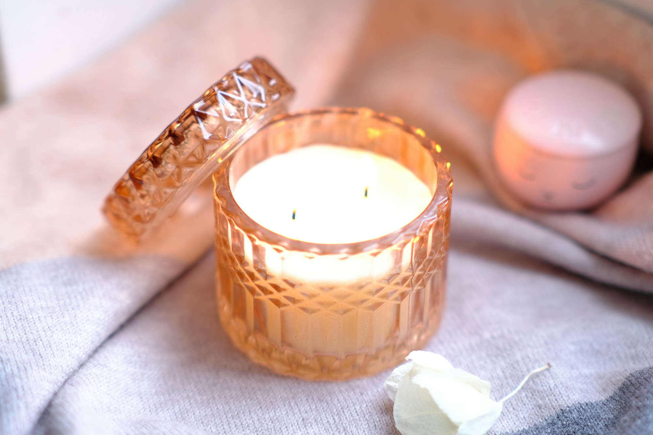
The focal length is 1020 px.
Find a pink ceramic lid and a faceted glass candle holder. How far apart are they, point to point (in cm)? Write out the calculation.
Pink ceramic lid: at (572, 114), depth ≈ 45.4 cm
Faceted glass candle holder: at (372, 267), depth ≈ 37.3 cm
Difference in the image plane ≈ 11.3 cm
Depth difference = 45.4 − 37.3 = 8.1 cm
Total distance = √(difference in the image plane² + depth difference²) = √(11.3² + 8.1²) = 13.9 cm
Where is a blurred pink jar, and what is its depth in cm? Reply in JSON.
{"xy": [566, 139], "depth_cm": 44.6}
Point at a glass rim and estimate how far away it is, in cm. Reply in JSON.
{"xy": [356, 246], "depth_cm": 36.5}
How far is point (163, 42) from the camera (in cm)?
51.6
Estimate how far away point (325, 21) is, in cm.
53.3
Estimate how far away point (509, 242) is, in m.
0.46
